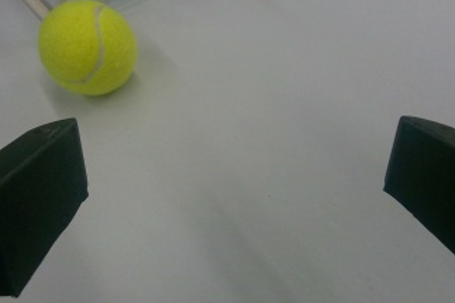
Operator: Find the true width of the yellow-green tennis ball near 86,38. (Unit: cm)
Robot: Roughly 6.2cm.
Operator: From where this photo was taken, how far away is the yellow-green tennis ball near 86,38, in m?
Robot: It's roughly 0.193m from the lens.
